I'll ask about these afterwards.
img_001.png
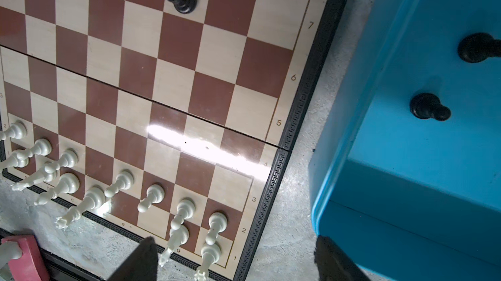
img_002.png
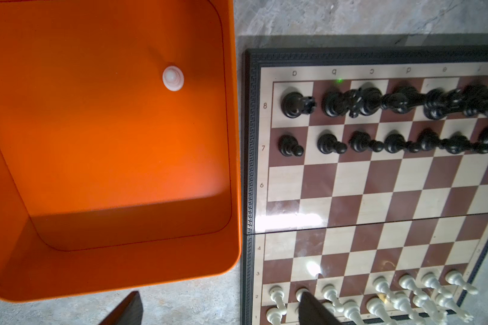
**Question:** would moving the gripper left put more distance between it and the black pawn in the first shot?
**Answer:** Yes

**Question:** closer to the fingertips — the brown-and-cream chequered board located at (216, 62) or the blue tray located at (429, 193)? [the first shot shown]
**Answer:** The brown-and-cream chequered board

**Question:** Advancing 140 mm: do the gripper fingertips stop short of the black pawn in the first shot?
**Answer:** No

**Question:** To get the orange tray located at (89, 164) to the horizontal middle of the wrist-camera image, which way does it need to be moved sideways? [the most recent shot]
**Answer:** Right

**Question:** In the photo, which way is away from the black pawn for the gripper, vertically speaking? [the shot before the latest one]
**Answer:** Down

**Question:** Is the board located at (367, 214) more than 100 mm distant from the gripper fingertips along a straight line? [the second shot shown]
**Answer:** Yes

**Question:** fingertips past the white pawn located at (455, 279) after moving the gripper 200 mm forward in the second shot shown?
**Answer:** Yes

